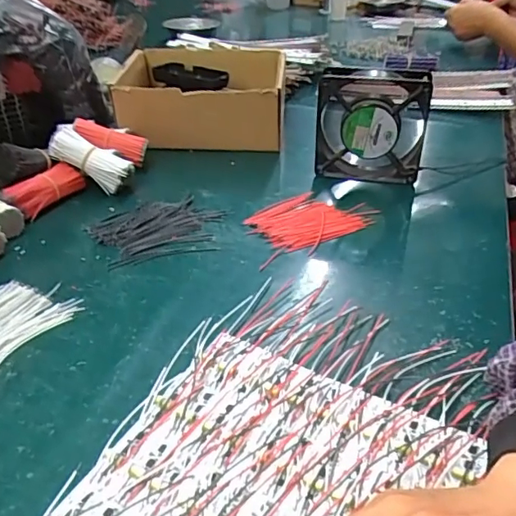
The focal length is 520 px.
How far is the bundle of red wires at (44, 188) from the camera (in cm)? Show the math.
Opposite edges: (15, 206), (76, 169)
Real span ~ 7.8 cm
Apparent span = sqrt((76 - 15)**2 + (206 - 169)**2) = 71 px
Distance = focal length * real span / apparent span = 520 * 7.8 / 71 = 57.1 cm
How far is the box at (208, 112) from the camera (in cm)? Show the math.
Opposite edges: (111, 97), (284, 101)
Real span ~ 25.1 cm
Apparent span = sqrt((284 - 111)**2 + (101 - 97)**2) = 173 px
Distance = focal length * real span / apparent span = 520 * 25.1 / 173 = 75.4 cm
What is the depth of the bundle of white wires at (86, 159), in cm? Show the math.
Opposite edges: (53, 134), (125, 182)
Real span ~ 9.9 cm
Apparent span = sqrt((125 - 53)**2 + (182 - 134)**2) = 87 px
Distance = focal length * real span / apparent span = 520 * 9.9 / 87 = 59.2 cm
